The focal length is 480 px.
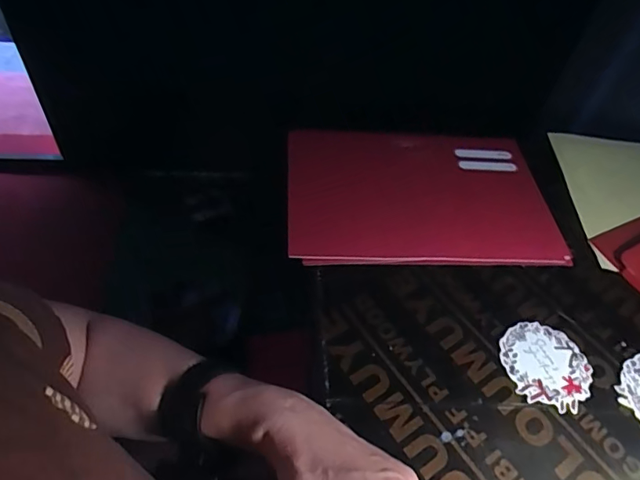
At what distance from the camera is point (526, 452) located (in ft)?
1.148

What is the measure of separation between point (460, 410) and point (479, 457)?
0.035 m

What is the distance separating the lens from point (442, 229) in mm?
472

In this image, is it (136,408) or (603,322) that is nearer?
(136,408)

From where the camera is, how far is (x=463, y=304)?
430 millimetres

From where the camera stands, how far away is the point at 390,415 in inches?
14.10

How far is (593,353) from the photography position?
16.02 inches

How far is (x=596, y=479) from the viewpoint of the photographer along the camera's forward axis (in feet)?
1.118

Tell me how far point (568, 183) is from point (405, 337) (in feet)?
0.995

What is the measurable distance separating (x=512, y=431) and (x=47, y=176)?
1.535 m

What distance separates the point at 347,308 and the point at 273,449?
14.5 centimetres

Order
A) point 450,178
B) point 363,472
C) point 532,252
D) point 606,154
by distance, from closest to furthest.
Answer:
point 363,472
point 532,252
point 450,178
point 606,154

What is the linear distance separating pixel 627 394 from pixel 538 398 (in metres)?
0.074

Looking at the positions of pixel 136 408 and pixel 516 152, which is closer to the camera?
pixel 136 408

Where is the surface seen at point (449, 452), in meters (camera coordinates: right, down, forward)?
(0.094, 0.154, 0.346)

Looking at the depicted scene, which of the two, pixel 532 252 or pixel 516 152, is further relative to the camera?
pixel 516 152

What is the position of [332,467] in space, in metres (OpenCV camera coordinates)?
(0.007, 0.128, 0.269)

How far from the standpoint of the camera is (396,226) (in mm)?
462

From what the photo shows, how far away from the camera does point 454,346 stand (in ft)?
1.319

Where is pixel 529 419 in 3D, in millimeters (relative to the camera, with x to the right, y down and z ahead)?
(161, 138, 367)

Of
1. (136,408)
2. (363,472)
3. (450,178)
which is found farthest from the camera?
(450,178)

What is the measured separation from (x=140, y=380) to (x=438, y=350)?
23.4 centimetres

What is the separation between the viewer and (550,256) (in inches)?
17.97
